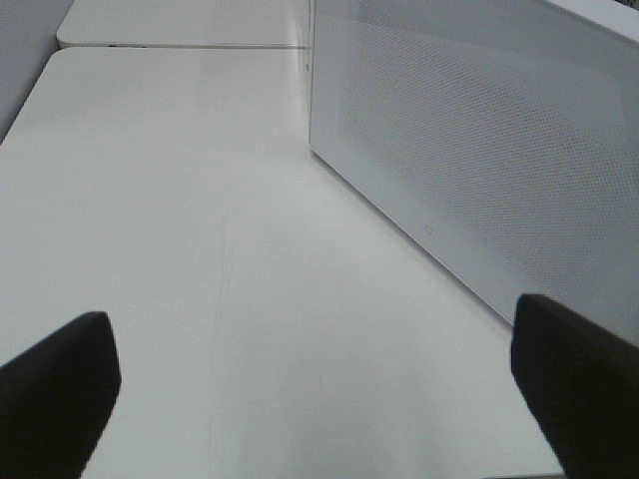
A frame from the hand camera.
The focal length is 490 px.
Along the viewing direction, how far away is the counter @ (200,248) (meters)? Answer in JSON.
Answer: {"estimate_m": 0.466}
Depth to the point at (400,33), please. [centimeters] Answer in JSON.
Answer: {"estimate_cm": 37.2}
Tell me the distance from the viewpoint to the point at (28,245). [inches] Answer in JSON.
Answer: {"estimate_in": 18.2}
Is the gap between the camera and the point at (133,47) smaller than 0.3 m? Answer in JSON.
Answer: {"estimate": false}
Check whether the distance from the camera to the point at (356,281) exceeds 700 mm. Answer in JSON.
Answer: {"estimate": false}
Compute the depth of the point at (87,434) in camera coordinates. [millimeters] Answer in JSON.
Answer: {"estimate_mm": 106}
